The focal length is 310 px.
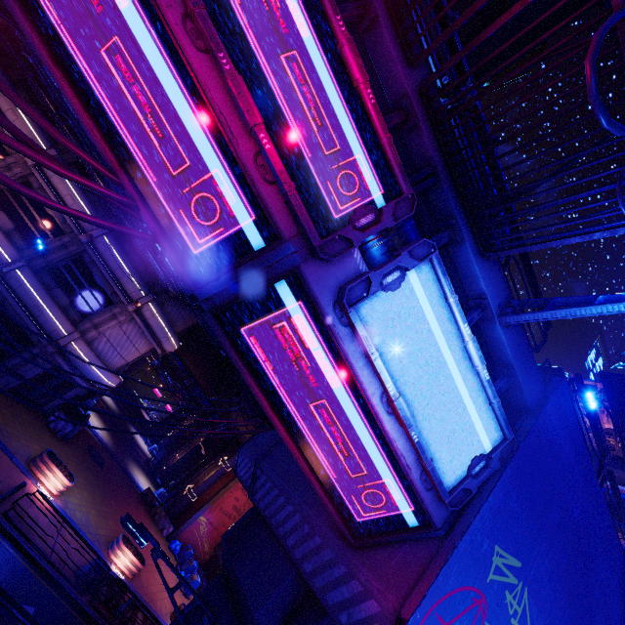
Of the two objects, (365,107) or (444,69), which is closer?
(365,107)

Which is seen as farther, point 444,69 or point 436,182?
point 436,182

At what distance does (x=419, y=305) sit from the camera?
169 inches

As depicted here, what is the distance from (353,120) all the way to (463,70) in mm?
3457

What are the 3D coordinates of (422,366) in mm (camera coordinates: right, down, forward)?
(1533, 756, 4359)

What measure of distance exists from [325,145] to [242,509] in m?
34.3

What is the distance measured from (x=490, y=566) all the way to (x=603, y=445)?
5323mm

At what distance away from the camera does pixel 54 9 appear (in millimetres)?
3422

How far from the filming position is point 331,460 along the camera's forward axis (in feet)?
16.1

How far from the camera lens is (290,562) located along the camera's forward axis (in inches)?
268

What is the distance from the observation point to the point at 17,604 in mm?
8469

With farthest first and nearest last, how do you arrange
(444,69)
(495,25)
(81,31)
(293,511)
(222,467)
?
1. (222,467)
2. (293,511)
3. (444,69)
4. (495,25)
5. (81,31)

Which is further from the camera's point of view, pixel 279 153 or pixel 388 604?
pixel 388 604

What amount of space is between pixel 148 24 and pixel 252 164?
173cm

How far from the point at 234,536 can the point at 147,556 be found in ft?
63.3

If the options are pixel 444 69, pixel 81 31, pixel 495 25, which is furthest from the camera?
pixel 444 69

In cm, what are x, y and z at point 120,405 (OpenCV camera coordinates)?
(-2736, 1330, 4456)

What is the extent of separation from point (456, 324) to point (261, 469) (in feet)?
23.3

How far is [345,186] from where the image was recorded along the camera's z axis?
12.4 feet

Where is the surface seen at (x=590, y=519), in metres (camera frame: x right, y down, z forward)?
(6.11, 4.54, 6.88)

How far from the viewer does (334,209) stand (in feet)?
12.3

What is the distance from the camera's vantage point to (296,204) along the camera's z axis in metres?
3.51

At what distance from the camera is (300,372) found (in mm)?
4465
